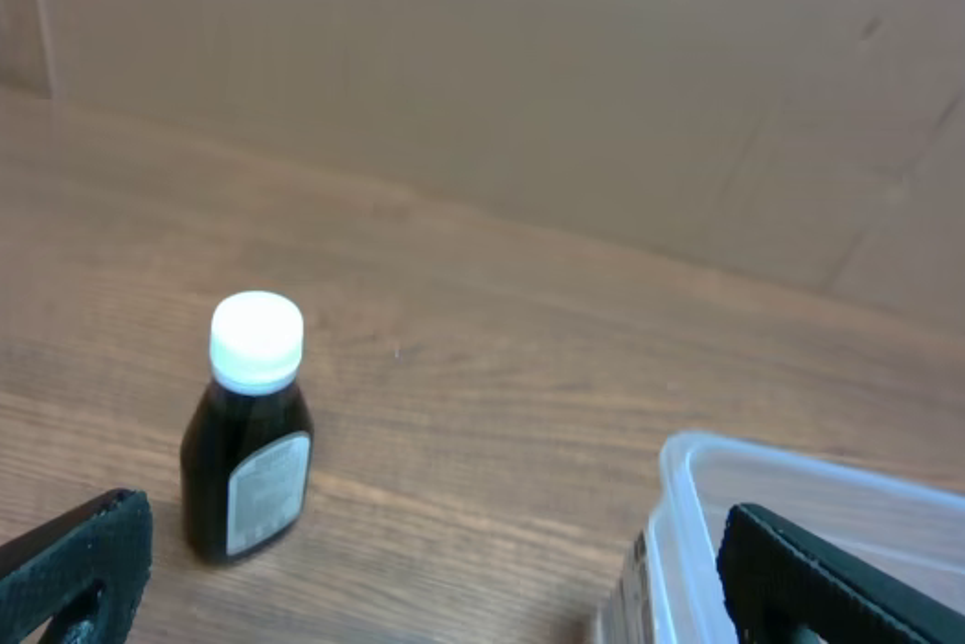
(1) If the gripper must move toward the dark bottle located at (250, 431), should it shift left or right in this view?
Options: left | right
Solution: left
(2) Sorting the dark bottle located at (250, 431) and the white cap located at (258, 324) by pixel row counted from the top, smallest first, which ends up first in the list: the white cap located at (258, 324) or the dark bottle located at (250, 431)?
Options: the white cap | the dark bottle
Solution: the white cap
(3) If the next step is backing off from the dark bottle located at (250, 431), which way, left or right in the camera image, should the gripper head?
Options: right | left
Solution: right
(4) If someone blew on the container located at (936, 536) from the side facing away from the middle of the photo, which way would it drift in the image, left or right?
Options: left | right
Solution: left
